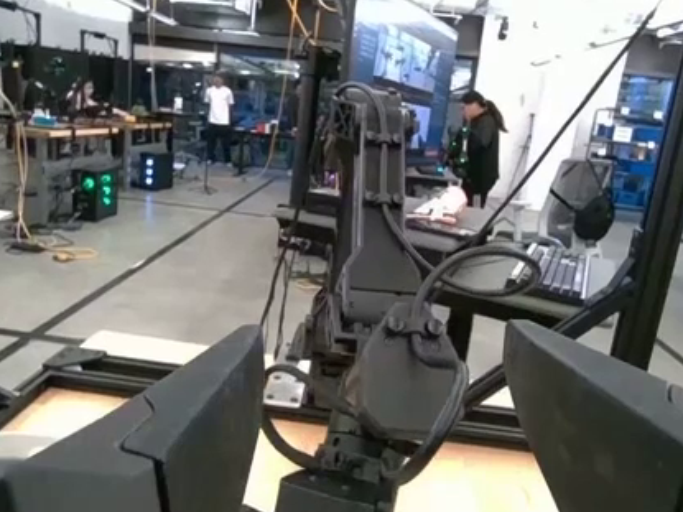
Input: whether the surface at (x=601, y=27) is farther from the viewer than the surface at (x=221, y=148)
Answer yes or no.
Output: no
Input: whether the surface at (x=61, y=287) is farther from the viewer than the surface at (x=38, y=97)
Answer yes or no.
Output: no
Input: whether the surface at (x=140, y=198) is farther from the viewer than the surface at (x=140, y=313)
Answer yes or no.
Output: yes
